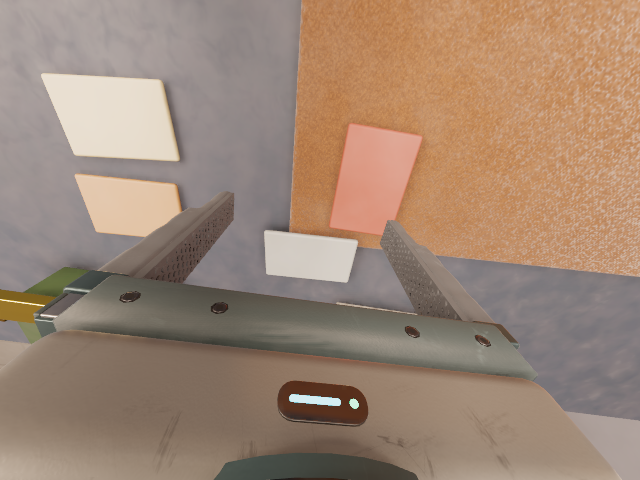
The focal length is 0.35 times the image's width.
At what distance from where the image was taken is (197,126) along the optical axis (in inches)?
12.09

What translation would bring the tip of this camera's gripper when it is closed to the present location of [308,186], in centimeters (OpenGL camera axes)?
(-0.8, 5.5, -12.1)

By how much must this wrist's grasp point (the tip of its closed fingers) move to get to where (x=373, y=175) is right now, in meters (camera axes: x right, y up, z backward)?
(0.076, 0.065, -0.104)

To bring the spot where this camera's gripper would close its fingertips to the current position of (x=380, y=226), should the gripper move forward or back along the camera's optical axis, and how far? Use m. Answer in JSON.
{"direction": "forward", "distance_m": 0.139}

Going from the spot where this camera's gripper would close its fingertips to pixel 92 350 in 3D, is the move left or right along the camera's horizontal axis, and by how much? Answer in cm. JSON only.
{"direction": "left", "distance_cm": 4.1}

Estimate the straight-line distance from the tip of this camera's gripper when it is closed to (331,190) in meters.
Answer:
0.135

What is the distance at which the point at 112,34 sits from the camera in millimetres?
265

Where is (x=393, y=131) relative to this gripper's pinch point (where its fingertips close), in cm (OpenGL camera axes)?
(9.5, 11.1, -8.0)

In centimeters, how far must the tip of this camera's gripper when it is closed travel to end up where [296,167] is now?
13.6

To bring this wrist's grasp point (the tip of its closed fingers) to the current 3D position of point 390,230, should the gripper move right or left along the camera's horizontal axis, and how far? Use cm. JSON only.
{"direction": "right", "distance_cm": 6.5}

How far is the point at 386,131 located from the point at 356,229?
0.132 metres

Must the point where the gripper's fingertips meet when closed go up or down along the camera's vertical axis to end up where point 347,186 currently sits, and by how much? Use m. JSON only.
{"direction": "up", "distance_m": 0.053}

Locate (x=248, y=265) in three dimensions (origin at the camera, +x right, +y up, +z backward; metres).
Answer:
(-0.121, -0.043, -0.409)

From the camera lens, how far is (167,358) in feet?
0.173

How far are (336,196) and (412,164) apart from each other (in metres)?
0.103

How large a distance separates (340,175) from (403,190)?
3.39 inches

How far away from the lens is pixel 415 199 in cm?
33.4

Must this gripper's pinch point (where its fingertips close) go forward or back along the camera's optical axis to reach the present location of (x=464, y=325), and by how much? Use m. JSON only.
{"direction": "back", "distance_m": 0.124}

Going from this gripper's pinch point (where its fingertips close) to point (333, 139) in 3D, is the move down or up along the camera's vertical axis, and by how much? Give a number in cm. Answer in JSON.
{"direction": "up", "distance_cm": 10.7}

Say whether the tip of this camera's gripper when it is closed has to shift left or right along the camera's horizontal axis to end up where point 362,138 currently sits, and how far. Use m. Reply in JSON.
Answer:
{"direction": "right", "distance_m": 0.059}
